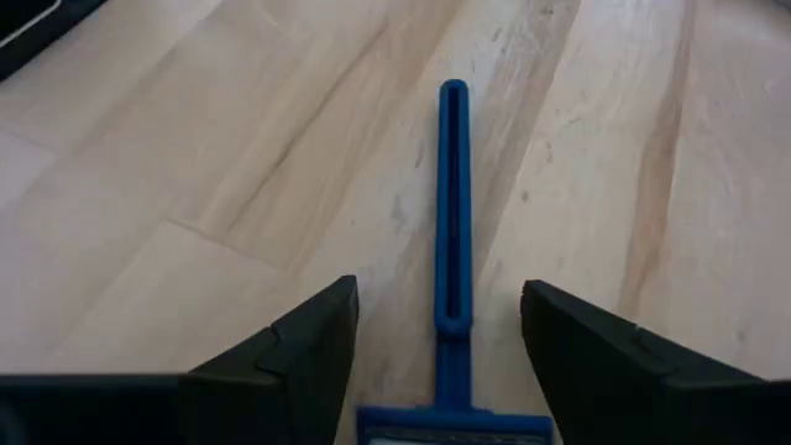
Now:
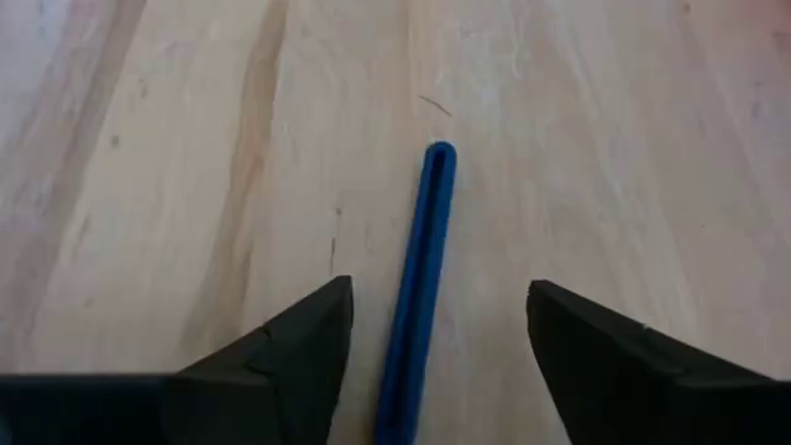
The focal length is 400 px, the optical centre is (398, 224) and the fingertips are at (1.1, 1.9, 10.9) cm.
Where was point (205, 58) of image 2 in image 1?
[604, 136]
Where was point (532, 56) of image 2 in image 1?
out of view
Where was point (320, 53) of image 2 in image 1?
[717, 155]
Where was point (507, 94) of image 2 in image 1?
out of view
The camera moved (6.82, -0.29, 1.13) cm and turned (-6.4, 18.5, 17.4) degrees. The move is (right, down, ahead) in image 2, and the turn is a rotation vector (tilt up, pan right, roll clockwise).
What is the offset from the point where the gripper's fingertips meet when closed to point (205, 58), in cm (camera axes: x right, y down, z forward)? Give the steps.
Match in image 1: (604, 136)
Lens distortion: small
With the camera's turn undone = (604, 136) rotated by (6.4, -18.5, -17.4) degrees = (427, 62)
Disparity in x = 427 − 205 = 222 px
Pixels from centre = 427 − 398 = 29 px
Depth = (focal length × move right − pixels from centre × move ahead) ÷ disparity = (400 × 6.82 − 29 × 1.13) ÷ 222 = (2728 − 32.77) ÷ 222 = 2695.23 ÷ 222 = 12.1 cm
Right of the camera = (x − centre x) × depth ÷ focal length = (205 − 398) × 12.1 ÷ 400 = -5.8 cm
Down from the camera = (y − centre y) × depth ÷ focal length = (58 − 224) × 12.1 ÷ 400 = -5.0 cm
Offset = (right, down, depth) − fingertips = (-5.8, -5.0, 12.1) − (1.1, 1.9, 10.9) = (-6.9, -6.9, 1.2) cm
Between the fingers? no
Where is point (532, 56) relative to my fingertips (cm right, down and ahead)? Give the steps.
Match in image 1: out of view, so can't triangulate
Estimated depth ≈ 14.7 cm
Right of the camera = (x − centre x) × depth ÷ focal length = (532 − 398) × 14.7 ÷ 400 = 4.9 cm
Down from the camera = (y − centre y) × depth ÷ focal length = (56 − 224) × 14.7 ÷ 400 = -6.2 cm
Offset = (right, down, depth) − fingertips = (4.9, -6.2, 14.7) − (1.1, 1.9, 10.9) = (3.8, -8.1, 3.8) cm
Between the fingers? no
